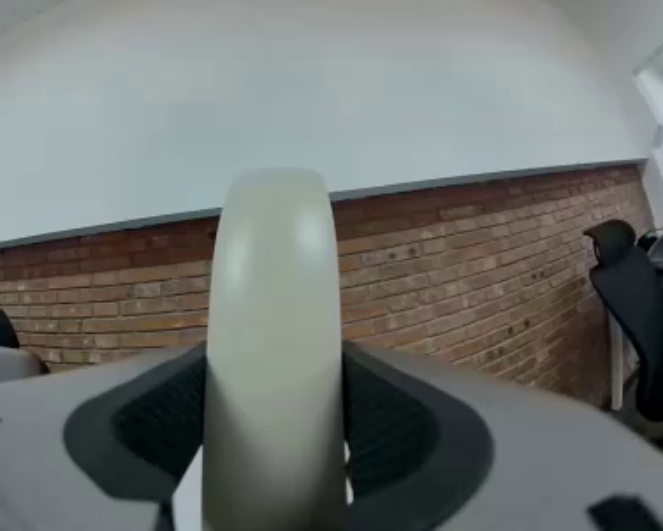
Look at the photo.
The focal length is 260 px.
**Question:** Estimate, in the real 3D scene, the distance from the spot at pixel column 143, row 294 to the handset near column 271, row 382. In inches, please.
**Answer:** 38.4 in

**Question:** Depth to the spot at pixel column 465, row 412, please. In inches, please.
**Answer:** 2.5 in

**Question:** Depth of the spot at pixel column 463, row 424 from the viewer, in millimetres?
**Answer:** 60 mm

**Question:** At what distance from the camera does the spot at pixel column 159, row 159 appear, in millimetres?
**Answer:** 743 mm

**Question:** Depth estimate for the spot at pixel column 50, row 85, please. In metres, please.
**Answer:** 0.630 m

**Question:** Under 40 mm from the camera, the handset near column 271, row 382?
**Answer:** No

